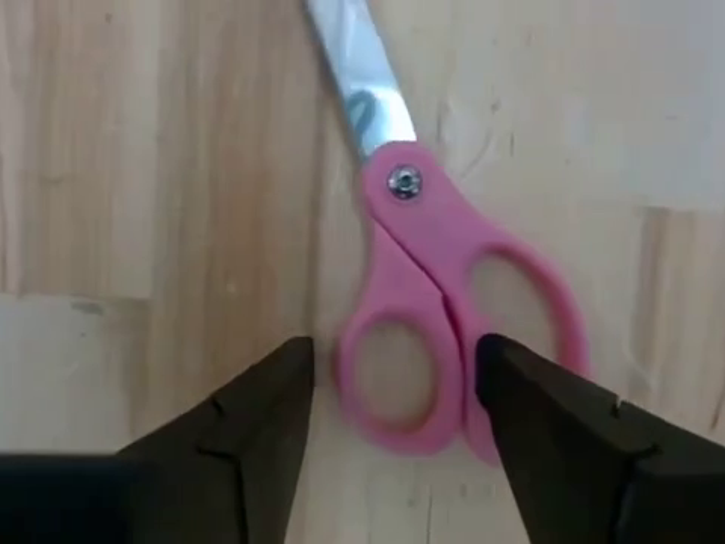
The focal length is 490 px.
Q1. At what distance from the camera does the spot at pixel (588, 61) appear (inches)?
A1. Approx. 3.8 in.

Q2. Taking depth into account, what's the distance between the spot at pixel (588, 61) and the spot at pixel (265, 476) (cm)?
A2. Approx. 9.4 cm.

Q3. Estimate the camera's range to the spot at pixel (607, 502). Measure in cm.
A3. Approx. 6.3 cm.

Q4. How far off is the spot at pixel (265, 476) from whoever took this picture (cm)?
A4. Approx. 7.0 cm.

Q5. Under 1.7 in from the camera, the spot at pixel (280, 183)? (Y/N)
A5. N.

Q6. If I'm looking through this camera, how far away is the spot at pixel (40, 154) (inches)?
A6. Approx. 3.3 in.

